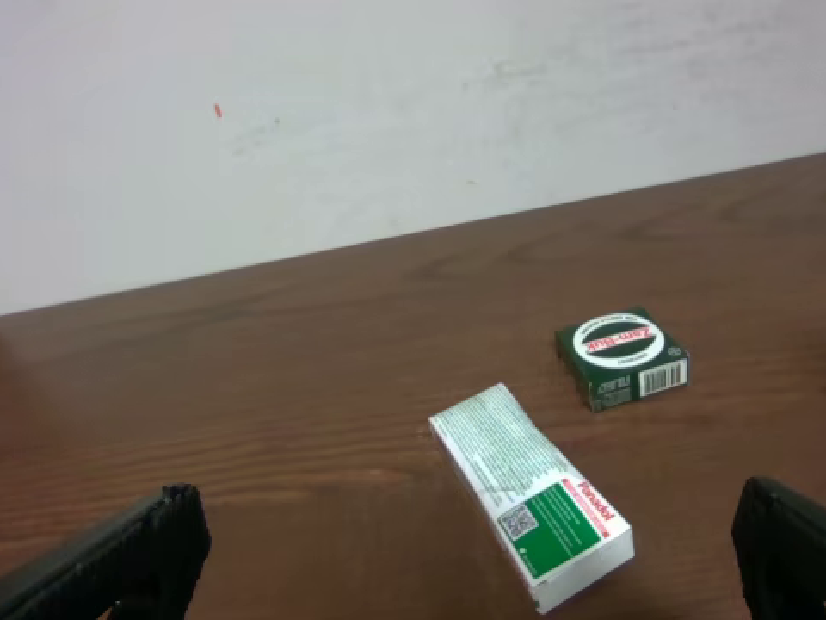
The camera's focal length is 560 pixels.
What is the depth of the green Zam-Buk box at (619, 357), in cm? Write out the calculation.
True span ~ 6.5 cm
Edges: (571, 373), (673, 340)
Apparent span = sqrt((673 - 571)**2 + (373 - 340)**2) = 107 px
Distance = focal length * true span / apparent span = 560 * 6.5 / 107 = 34.0 cm
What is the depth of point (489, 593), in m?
0.255
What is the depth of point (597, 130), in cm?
56.6
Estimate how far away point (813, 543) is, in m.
0.074
